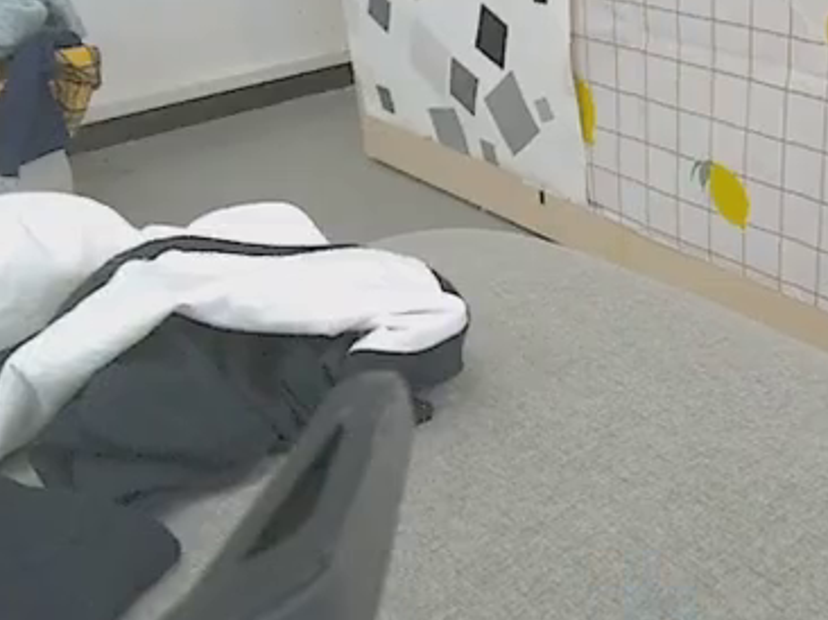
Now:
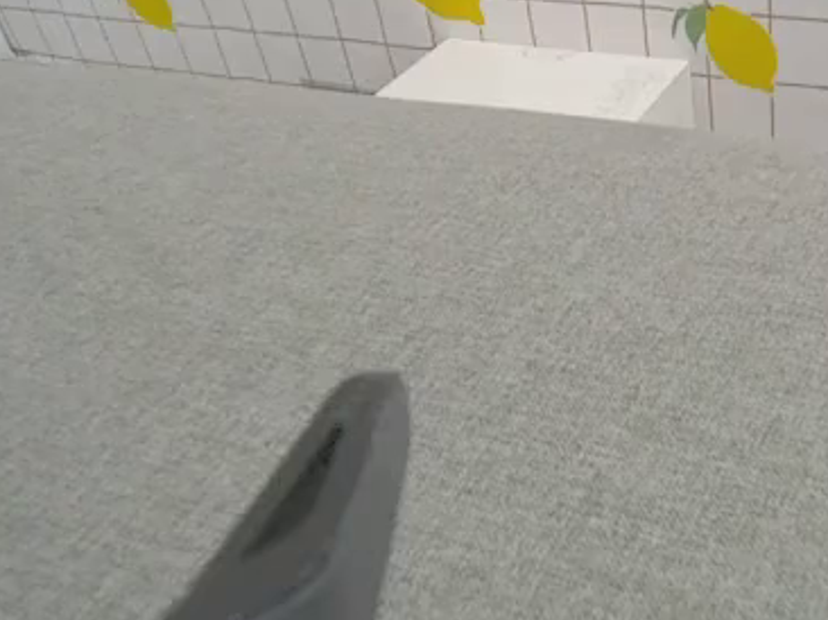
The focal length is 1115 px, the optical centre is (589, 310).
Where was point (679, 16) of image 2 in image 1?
out of view
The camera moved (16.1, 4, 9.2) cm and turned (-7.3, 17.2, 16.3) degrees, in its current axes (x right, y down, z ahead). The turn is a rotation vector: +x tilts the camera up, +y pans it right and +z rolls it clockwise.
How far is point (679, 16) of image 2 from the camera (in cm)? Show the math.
Match in image 1: out of view, so can't triangulate
Depth ≈ 83.2 cm
